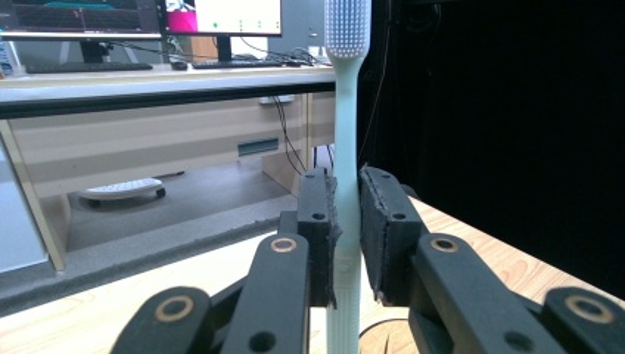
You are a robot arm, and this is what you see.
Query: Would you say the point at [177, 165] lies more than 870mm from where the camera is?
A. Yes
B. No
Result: A. Yes
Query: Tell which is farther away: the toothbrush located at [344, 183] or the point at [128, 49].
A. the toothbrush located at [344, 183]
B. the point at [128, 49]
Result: B. the point at [128, 49]
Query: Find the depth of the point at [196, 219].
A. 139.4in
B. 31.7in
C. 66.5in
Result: C. 66.5in
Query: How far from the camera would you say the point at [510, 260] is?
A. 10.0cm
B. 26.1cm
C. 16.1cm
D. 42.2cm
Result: D. 42.2cm
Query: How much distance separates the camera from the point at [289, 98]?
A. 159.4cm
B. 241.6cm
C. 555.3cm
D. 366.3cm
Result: A. 159.4cm
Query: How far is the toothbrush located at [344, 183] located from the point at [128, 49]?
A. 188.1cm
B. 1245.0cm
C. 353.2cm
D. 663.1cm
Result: A. 188.1cm
